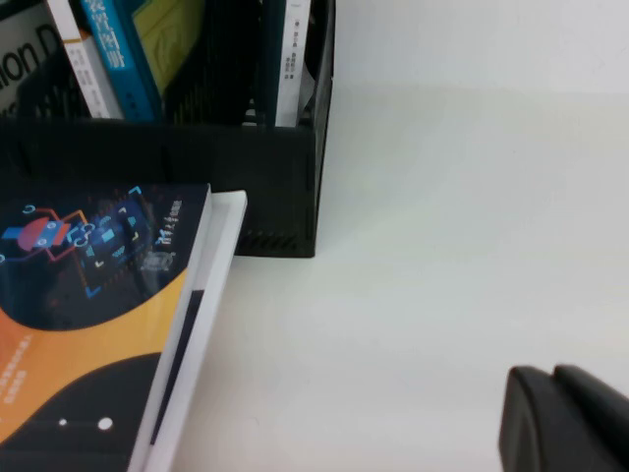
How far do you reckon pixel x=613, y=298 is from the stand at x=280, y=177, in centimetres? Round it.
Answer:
Roughly 21 cm.
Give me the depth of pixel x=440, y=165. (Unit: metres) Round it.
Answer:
Roughly 0.47 m.
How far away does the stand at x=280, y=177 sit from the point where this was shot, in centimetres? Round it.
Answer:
Roughly 34 cm.
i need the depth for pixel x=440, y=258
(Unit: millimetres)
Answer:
Roughly 387 mm.
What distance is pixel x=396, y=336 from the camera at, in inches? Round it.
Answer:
Roughly 13 in.
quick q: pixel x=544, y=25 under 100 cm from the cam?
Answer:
Yes.
